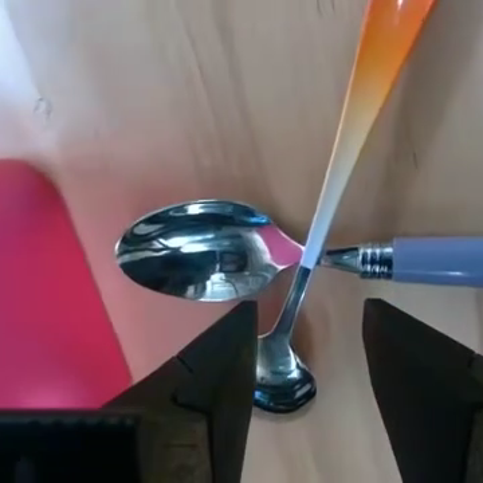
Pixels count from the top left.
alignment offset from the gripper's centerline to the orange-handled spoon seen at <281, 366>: 0.9 centimeters to the left, then 2.6 centimeters down
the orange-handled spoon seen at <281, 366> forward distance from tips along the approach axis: 1.7 centimeters
